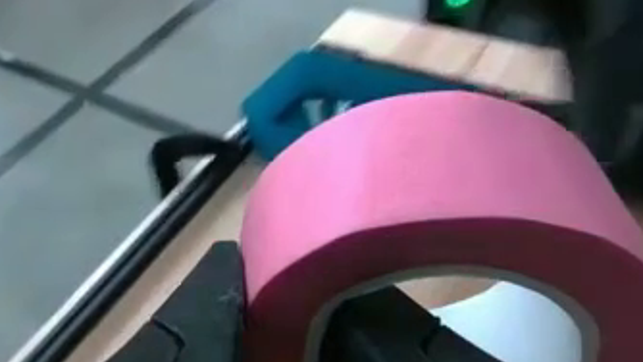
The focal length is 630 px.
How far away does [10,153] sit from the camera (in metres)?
2.051

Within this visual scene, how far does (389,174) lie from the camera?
0.252 feet

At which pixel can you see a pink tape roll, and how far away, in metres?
(453, 237), 0.073 metres

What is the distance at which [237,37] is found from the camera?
2466 mm

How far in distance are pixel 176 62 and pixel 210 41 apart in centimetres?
17.7

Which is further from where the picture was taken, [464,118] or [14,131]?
[14,131]

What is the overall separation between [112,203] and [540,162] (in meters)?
1.899

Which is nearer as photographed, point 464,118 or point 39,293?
point 464,118

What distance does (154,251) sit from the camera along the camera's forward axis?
0.595 m

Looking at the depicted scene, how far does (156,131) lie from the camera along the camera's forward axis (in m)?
2.088

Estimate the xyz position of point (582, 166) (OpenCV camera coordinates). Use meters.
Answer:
(0.032, -0.002, 0.085)

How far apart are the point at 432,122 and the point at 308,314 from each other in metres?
0.029

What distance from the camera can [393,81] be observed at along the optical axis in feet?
2.186

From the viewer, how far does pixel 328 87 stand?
0.706 metres

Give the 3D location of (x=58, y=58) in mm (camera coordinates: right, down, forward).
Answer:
(-1099, -514, 2467)

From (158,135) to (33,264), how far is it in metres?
0.610

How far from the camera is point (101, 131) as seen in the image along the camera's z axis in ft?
6.911

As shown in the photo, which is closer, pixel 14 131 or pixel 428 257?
pixel 428 257
